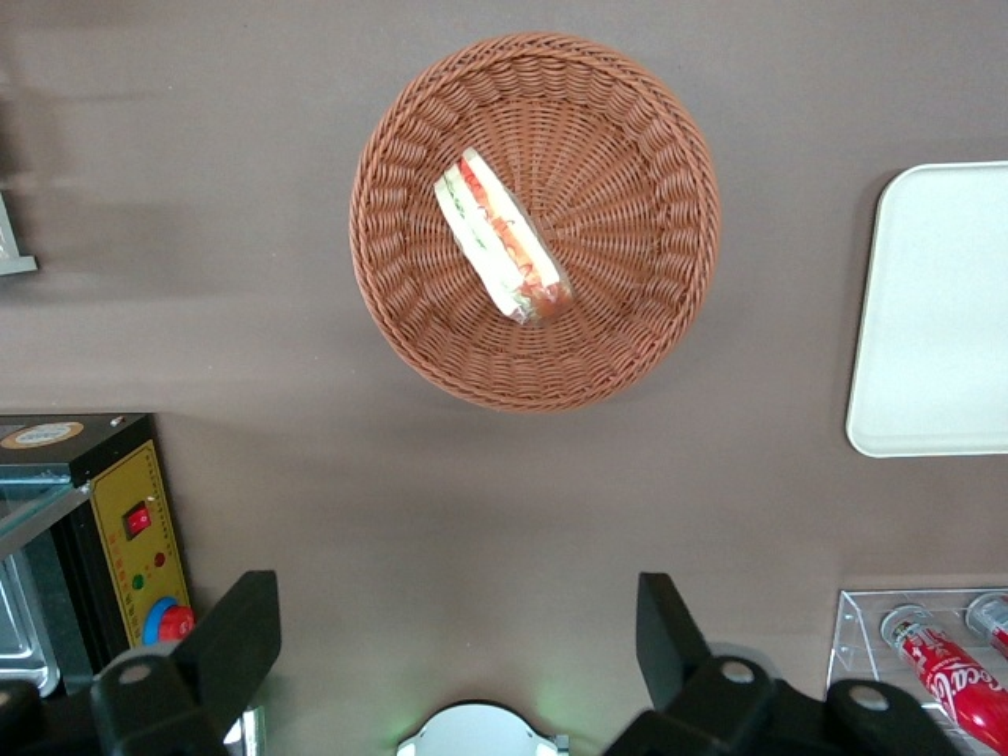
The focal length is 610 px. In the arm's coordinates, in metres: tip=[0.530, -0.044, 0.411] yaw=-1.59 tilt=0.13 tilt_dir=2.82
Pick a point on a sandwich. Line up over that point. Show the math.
Sandwich: at (504, 237)
Where the gripper would land: (508, 318)
Offset right in the image ~ 0.001 m
Offset up in the image ~ 0.075 m
Image right, in the arm's axes = (cos(yaw), sin(yaw)) = (cos(-1.59), sin(-1.59)) = (-0.019, -1.000)
Image up, in the arm's axes = (-sin(yaw), cos(yaw)) = (1.000, -0.019)
Move = offset right * image right + offset up * image up = 0.001 * (-0.019, -1.000) + 0.075 * (1.000, -0.019) = (0.075, -0.002) m
Goal = tip + move = (0.530, -0.044) + (0.075, -0.002) = (0.605, -0.046) m
Length of the move = sqrt(0.075**2 + (-0.002)**2) = 0.075 m
Already lined up (within 0.02 m)? 0.075 >= 0.02, so no
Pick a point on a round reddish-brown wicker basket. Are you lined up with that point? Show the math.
Round reddish-brown wicker basket: at (394, 300)
Where the gripper would land: (508, 318)
Offset right in the image ~ -0.095 m
Offset up in the image ~ 0.021 m
Image right, in the arm's axes = (cos(yaw), sin(yaw)) = (cos(-1.59), sin(-1.59)) = (-0.019, -1.000)
Image up, in the arm's axes = (-sin(yaw), cos(yaw)) = (1.000, -0.019)
Move = offset right * image right + offset up * image up = -0.095 * (-0.019, -1.000) + 0.021 * (1.000, -0.019) = (0.023, 0.095) m
Goal = tip + move = (0.530, -0.044) + (0.023, 0.095) = (0.553, 0.051) m
Length of the move = sqrt(0.023**2 + 0.095**2) = 0.098 m
Lined up (within 0.02 m)? 0.098 >= 0.02, so no
